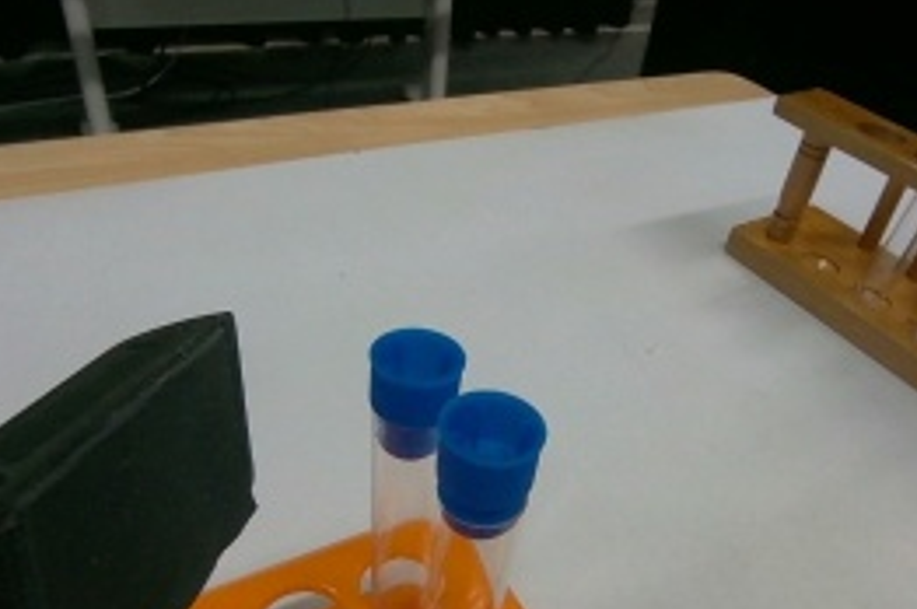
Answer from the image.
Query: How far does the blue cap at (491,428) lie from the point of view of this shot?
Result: 12.0cm
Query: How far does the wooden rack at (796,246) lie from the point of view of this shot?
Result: 38.2cm
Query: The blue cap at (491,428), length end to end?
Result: 2.2cm
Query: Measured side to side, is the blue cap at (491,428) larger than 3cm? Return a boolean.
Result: false
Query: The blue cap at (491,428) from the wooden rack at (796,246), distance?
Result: 29.9cm
